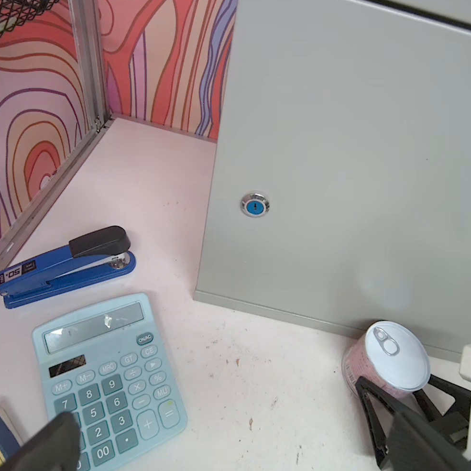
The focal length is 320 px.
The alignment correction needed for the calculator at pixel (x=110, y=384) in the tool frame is 12.1 centimeters to the left and 17.0 centimeters down.
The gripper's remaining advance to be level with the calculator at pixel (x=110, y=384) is 17.1 centimeters.
